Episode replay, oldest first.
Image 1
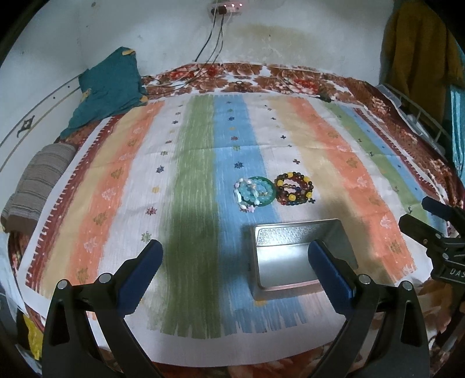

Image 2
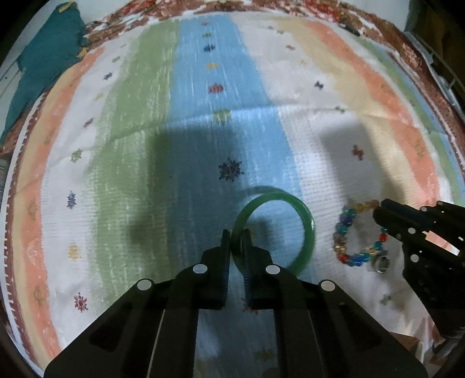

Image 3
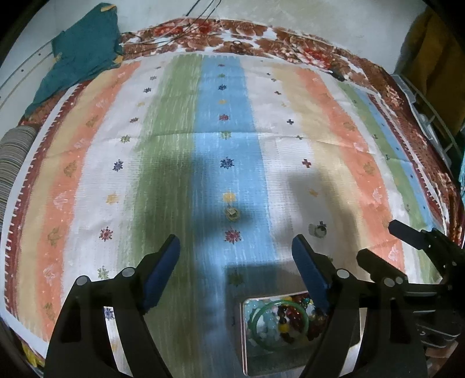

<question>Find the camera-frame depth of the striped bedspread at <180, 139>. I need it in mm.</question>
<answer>293</answer>
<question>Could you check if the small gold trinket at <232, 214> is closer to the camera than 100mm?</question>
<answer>No.</answer>
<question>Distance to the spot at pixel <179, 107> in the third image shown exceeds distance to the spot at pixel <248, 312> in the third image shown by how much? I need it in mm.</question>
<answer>147</answer>
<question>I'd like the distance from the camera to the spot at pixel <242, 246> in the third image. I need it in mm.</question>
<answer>231</answer>
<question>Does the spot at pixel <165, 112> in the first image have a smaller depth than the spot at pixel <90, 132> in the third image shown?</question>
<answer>No.</answer>
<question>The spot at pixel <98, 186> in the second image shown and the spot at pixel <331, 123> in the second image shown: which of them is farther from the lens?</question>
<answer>spot at pixel <331, 123> in the second image shown</answer>
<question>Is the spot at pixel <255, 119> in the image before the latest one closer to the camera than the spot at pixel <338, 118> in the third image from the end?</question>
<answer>Yes.</answer>
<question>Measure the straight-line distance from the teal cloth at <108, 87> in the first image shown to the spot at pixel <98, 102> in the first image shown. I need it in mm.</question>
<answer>113</answer>
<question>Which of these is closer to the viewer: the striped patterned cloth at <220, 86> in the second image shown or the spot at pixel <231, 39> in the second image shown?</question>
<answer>striped patterned cloth at <220, 86> in the second image shown</answer>
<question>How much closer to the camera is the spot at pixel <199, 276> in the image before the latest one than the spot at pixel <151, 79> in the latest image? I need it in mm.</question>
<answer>302</answer>
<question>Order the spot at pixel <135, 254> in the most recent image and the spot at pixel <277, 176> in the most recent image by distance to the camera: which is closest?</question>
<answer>spot at pixel <135, 254> in the most recent image</answer>
